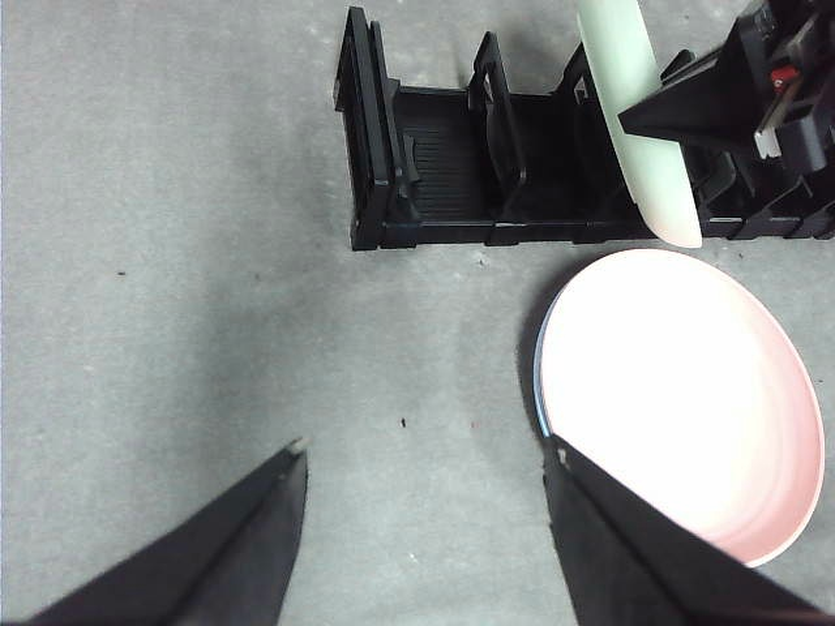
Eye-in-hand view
Seen from the gripper's frame, the fingertips reach the black rack at (479, 163) by moving 4 centimeters right, 2 centimeters up and 33 centimeters forward.
The pink plate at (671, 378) lies roughly 33 centimeters from the fingertips.
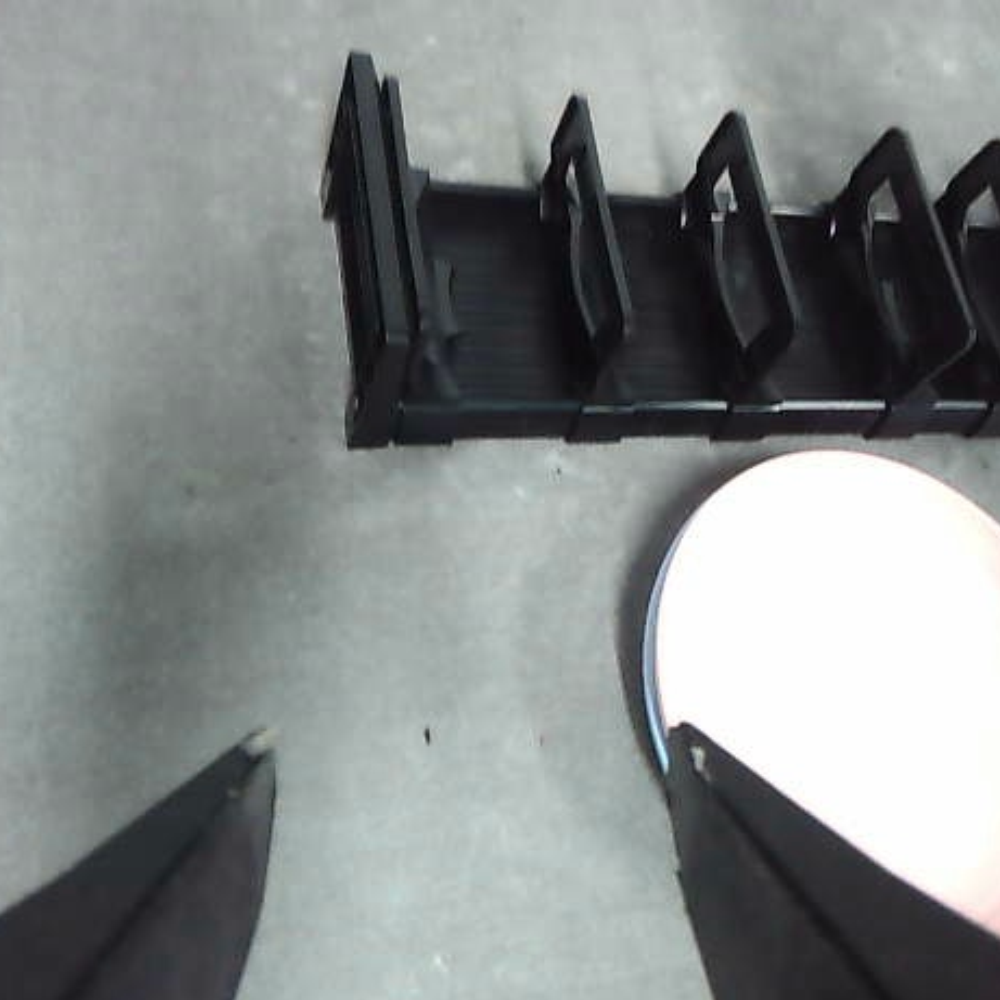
Seen from the gripper's frame, the fingertips reach the black rack at (560, 309) by moving 4 centimeters right, 1 centimeter up and 33 centimeters forward.
The pink plate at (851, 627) lies roughly 33 centimeters from the fingertips.
